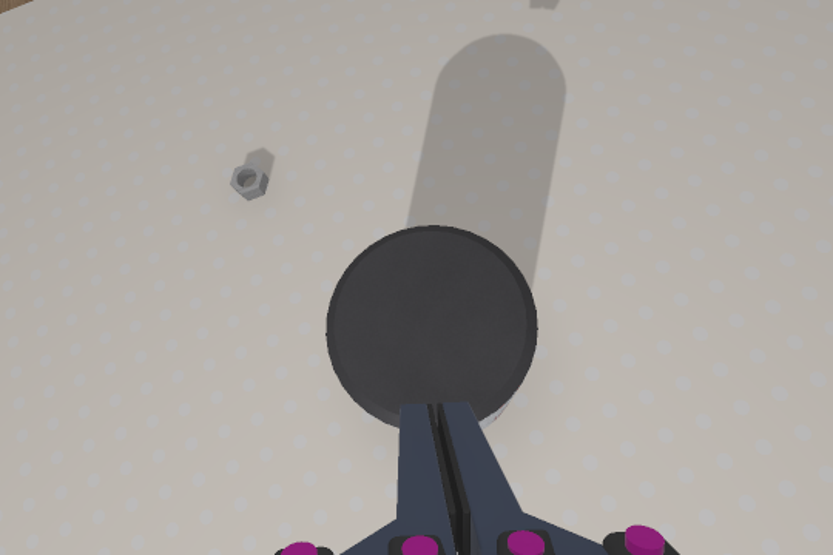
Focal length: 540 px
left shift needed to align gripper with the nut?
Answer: Yes.
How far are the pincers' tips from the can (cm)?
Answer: About 6.9 centimetres.
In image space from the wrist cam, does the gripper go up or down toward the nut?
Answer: Shift up.
